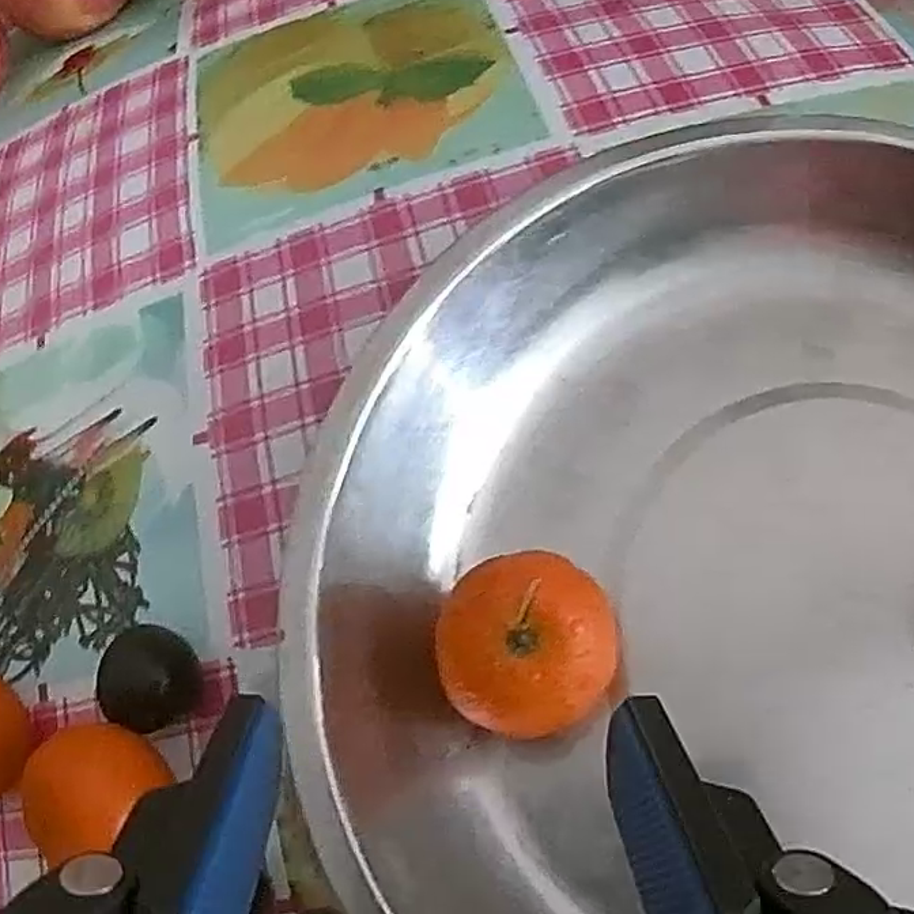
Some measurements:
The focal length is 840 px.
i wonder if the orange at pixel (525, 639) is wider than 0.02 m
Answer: Yes
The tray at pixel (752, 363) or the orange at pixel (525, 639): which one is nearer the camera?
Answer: orange
